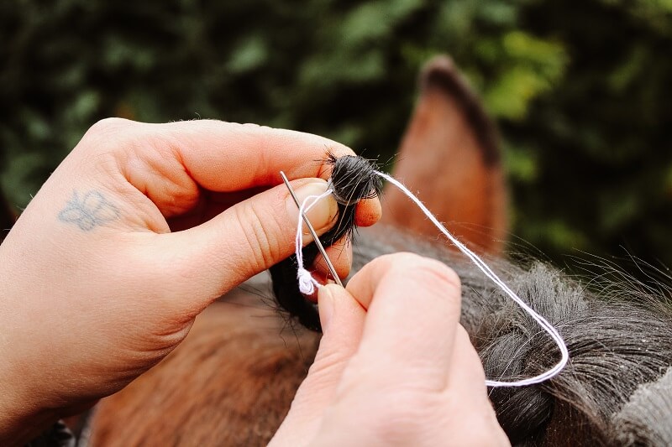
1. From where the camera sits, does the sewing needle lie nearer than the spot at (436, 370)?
No.
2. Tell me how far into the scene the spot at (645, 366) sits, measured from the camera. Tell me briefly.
27.2 cm from the camera.
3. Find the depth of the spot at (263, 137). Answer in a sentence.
Its depth is about 33.2 cm.
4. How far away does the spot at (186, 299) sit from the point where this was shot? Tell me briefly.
Looks like 30.8 cm.
